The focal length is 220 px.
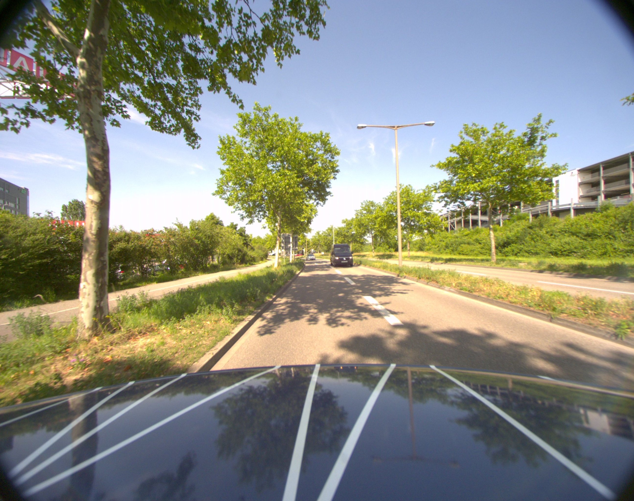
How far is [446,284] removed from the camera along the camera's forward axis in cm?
860

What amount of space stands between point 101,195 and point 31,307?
7.74 metres

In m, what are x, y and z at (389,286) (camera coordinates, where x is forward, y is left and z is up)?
(10.32, -3.29, -1.56)

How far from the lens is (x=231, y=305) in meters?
6.02

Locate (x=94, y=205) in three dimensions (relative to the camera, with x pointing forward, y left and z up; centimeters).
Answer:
(339, 341, 73)

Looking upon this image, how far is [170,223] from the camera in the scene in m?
19.4

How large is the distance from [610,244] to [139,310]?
113ft

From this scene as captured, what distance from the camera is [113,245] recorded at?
1144 centimetres

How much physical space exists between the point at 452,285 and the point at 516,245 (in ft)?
98.6

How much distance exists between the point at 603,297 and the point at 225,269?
25.0m

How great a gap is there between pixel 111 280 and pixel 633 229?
133 feet

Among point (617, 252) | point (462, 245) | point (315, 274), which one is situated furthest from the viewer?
point (462, 245)

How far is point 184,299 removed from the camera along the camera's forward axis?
7.35 meters

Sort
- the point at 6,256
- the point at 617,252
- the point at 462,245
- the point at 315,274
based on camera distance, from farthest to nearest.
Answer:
the point at 462,245
the point at 617,252
the point at 315,274
the point at 6,256

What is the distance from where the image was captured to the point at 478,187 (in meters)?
16.3

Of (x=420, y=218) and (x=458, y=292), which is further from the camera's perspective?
(x=420, y=218)

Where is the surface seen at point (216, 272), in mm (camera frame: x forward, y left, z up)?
(20383, 9349, -1785)

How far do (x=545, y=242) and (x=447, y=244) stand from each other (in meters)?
22.2

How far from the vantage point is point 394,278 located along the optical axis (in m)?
13.2

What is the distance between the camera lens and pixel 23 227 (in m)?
8.48

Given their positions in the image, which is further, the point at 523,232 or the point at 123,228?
the point at 523,232

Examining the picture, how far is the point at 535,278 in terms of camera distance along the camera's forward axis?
37.6 ft

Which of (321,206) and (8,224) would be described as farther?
(321,206)
